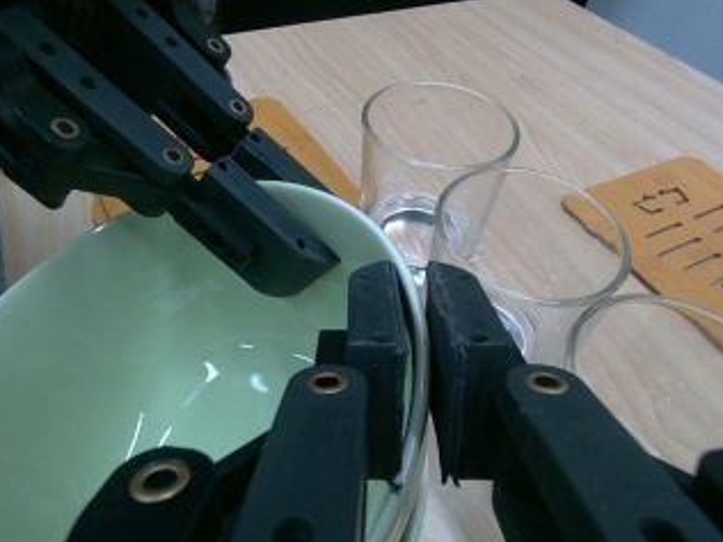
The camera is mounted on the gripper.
What distance is the point at 106,88 from the camera at? (Unit: mm) Answer in JSON. Answer: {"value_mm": 119}
Which one is closer up, the point at 685,92 or the point at 110,353? Answer in JSON. Answer: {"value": "point at 110,353"}
Estimate the real-world distance between the point at 30,465 and the point at 106,88. (Unit: mm) Answer in JSON. Answer: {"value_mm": 98}
Would the point at 280,428 be more than 110 millimetres from the camera in this shot? Answer in JSON. Answer: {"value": false}
Can you estimate how far the point at 280,428 is from the point at 110,353? (Unit: mm) Answer in JSON. Answer: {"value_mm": 122}
Estimate the distance from the camera to the point at 712,190. (Unit: mm) Answer in JSON. Answer: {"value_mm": 346}
Find the distance between the point at 312,241 and the camera. (Unit: mm) Answer in JSON. Answer: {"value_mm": 124}
what depth is the point at 30,465 at
(Unit: mm) Answer in JSON. Answer: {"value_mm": 128}
